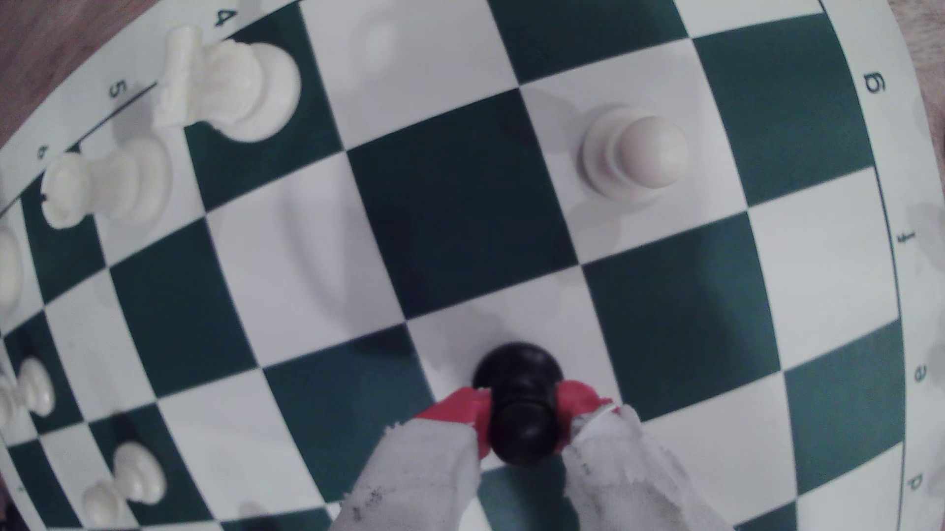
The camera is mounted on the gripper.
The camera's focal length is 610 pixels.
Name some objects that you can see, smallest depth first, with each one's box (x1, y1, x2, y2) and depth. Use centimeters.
white chess pawn: [581, 107, 689, 203]; 8.7 cm
white chess pawn: [154, 26, 301, 142]; 10.1 cm
white chess pawn: [40, 137, 172, 229]; 10.9 cm
green and white chessboard: [0, 0, 945, 531]; 12.4 cm
white chess pawn: [83, 442, 167, 527]; 12.9 cm

